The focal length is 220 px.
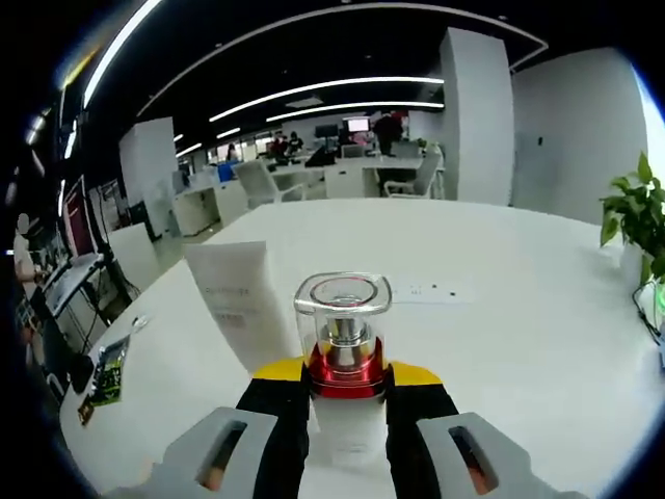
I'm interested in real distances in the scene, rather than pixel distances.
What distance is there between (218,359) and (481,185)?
2697mm

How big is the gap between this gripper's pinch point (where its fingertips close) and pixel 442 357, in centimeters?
15.7

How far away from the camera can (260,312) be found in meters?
0.11

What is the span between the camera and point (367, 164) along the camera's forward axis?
7.010 ft

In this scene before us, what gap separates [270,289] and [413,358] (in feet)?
0.67

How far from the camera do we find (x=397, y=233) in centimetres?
55.0

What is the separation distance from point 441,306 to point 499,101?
8.873 ft

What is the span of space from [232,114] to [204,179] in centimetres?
298.2

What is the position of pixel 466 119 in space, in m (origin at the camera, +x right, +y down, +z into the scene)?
(1.293, -1.537, 1.761)

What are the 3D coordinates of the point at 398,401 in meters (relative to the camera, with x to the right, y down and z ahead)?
(0.020, 0.053, 0.070)

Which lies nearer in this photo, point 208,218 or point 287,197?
point 287,197

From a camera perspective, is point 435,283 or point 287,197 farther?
point 287,197

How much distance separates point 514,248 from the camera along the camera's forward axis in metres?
0.43

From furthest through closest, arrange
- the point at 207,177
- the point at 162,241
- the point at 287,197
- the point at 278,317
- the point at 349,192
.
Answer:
the point at 162,241
the point at 207,177
the point at 349,192
the point at 287,197
the point at 278,317

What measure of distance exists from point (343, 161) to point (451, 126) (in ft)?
4.63

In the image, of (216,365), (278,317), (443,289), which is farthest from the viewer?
(443,289)

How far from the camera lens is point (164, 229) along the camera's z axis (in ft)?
10.08

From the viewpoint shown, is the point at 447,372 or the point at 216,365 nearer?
the point at 447,372

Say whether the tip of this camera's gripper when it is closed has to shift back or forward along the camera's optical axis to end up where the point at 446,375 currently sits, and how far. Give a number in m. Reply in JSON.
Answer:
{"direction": "forward", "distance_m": 0.078}

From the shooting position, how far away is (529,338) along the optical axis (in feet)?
0.72

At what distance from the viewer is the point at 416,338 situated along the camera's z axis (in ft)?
0.86

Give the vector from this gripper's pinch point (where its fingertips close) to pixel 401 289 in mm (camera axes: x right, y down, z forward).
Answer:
(79, -8, 224)

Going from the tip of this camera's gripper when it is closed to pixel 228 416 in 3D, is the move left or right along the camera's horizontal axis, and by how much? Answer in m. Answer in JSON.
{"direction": "left", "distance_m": 0.050}

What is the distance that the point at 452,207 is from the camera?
72.5 cm

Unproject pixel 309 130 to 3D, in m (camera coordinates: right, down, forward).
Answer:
(-0.898, -3.130, 4.569)

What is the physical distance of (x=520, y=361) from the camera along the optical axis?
193 millimetres

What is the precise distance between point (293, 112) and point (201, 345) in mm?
5506
